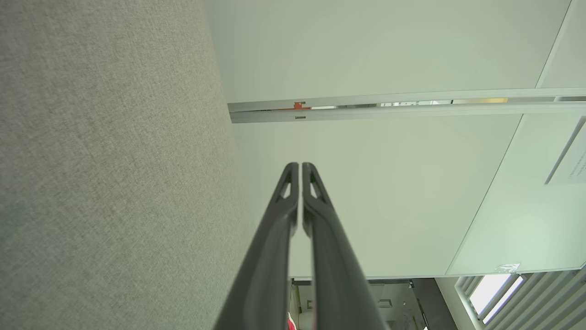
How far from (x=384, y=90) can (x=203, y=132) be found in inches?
22.83

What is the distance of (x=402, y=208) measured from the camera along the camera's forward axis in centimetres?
91.1

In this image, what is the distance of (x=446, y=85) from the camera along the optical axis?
0.660 metres

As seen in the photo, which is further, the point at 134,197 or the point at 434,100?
the point at 434,100

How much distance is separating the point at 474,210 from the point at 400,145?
1.582ft

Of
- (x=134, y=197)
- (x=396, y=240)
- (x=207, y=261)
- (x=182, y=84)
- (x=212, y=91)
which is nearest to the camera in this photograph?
(x=134, y=197)

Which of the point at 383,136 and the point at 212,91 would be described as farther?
the point at 383,136

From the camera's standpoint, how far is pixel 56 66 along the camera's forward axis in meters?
0.125

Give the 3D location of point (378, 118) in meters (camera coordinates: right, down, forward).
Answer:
(0.280, -0.130, 0.725)

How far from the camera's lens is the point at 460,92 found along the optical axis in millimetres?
662

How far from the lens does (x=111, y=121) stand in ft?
0.530

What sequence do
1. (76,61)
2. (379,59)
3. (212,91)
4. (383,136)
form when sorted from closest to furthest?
(76,61), (212,91), (379,59), (383,136)

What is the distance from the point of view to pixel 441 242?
1.004 metres

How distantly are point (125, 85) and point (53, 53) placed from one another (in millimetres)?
52

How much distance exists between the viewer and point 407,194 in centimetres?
87.4

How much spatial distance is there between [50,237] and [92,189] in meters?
0.036

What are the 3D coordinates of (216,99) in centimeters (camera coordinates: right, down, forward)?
(-12.0, -9.2, 35.2)

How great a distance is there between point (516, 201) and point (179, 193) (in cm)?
121.3

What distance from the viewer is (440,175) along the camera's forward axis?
82.4cm

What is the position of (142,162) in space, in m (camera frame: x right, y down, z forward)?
(-0.129, 0.004, 0.189)

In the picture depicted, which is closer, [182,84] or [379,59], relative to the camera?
[182,84]

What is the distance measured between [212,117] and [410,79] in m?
0.600

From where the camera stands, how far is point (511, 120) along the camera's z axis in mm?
699
